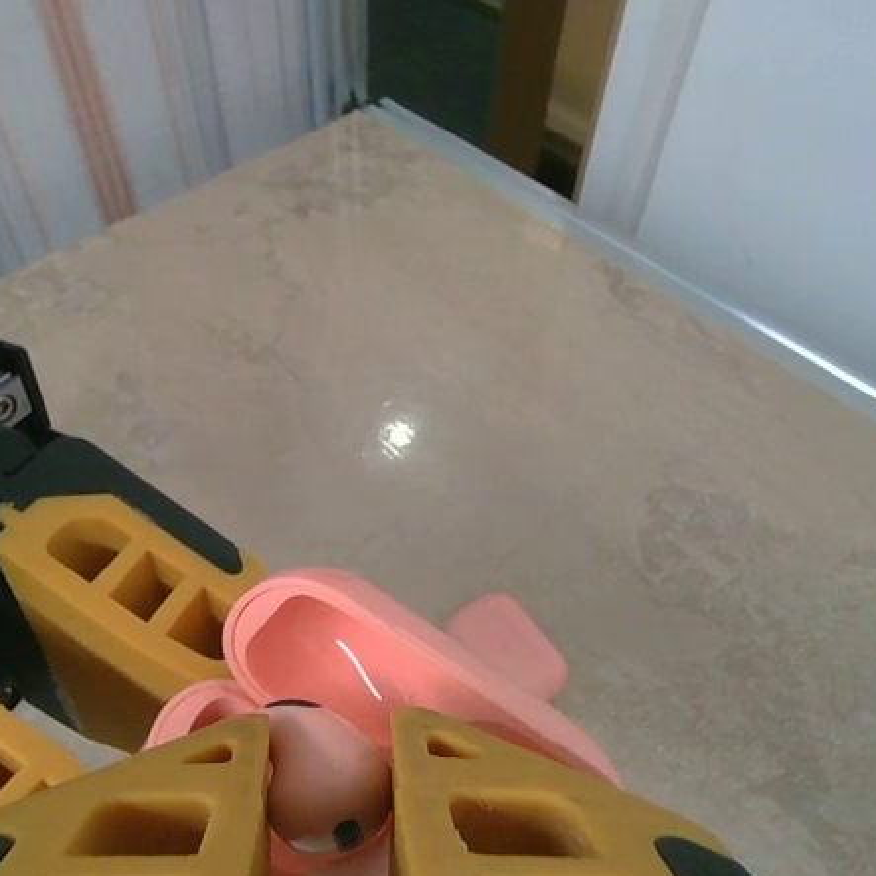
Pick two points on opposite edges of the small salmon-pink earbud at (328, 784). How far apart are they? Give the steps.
Actual size ≈ 1.6 cm
Edges: (325, 709), (331, 855)
Apparent size = √((331 - 325)² + (855 - 709)²) = 146 px
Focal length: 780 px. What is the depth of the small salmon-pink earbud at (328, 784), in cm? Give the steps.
Depth = focal length · actual size / apparent size = 780 · 1.6 / 146 = 8.5 cm
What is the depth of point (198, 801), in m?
0.071
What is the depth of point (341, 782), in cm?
8.4
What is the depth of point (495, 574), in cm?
42.6
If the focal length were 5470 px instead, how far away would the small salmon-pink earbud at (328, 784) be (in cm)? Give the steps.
Depth = focal length · actual size / apparent size = 5470 · 1.6 / 146 = 59.9 cm
